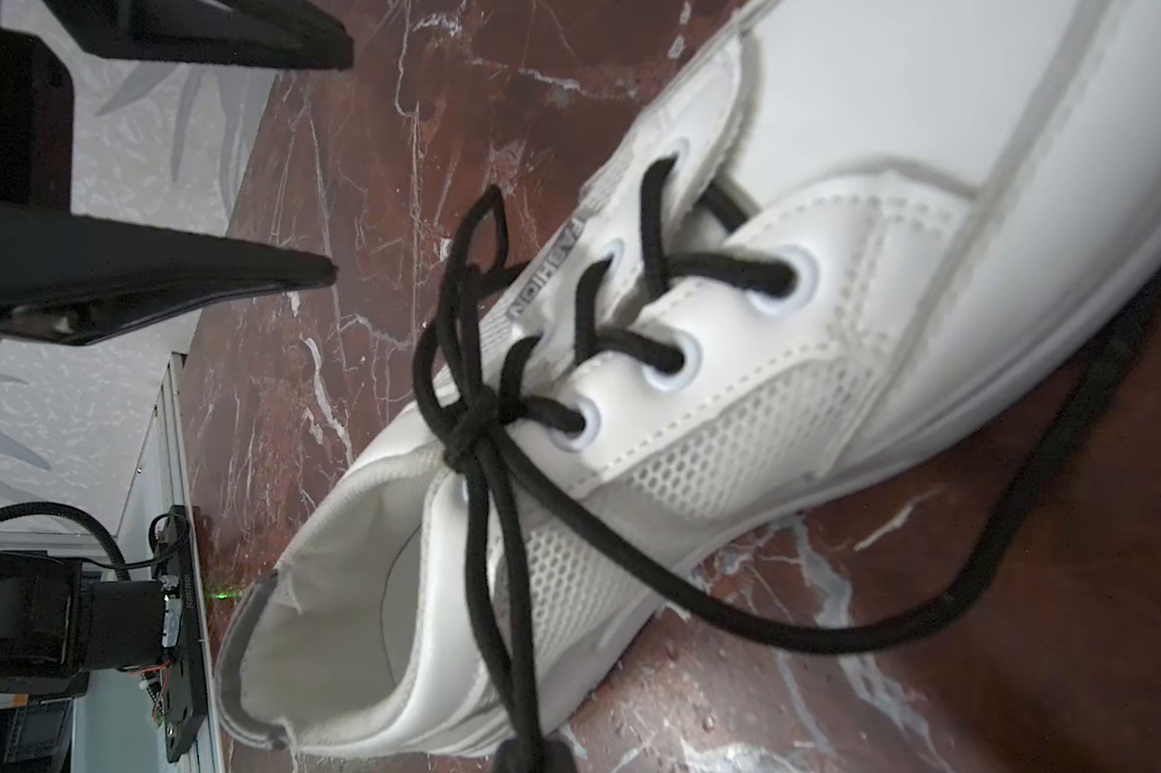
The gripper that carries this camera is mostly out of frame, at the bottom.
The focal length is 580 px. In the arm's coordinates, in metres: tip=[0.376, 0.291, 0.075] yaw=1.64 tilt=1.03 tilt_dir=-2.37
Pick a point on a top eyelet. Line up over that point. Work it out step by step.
Top eyelet: at (770, 303)
Spot straight below the gripper: (721, 708)
Offset right in the image ≈ 0.044 m
Offset up in the image ≈ 0.065 m
Image right, in the arm's axes = (cos(yaw), sin(yaw)) = (cos(1.64), sin(1.64)) = (-0.069, 0.998)
Image up, in the arm's axes = (-sin(yaw), cos(yaw)) = (-0.998, -0.069)
Move = offset right · image right + offset up · image up = 0.044 · (-0.069, 0.998) + 0.065 · (-0.998, -0.069) = (-0.068, 0.039) m
New position = tip + move = (0.376, 0.291) + (-0.068, 0.039) = (0.308, 0.330) m
Length of the move = √((-0.068)² + 0.039²) = 0.078 m
Lined up before moving (within 0.02 m)? 0.078 ≥ 0.02, so no
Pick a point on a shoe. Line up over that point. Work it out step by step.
Shoe: at (912, 176)
Spot straight below the gripper: (721, 708)
Offset right in the image ≈ 0.063 m
Offset up in the image ≈ 0.078 m
Image right, in the arm's axes = (cos(yaw), sin(yaw)) = (cos(1.64), sin(1.64)) = (-0.069, 0.998)
Image up, in the arm's axes = (-sin(yaw), cos(yaw)) = (-0.998, -0.069)
Move = offset right · image right + offset up · image up = 0.063 · (-0.069, 0.998) + 0.078 · (-0.998, -0.069) = (-0.082, 0.057) m
New position = tip + move = (0.376, 0.291) + (-0.082, 0.057) = (0.294, 0.348) m
Length of the move = √((-0.082)² + 0.057²) = 0.100 m
Lined up before moving (within 0.02 m)? 0.100 ≥ 0.02, so no
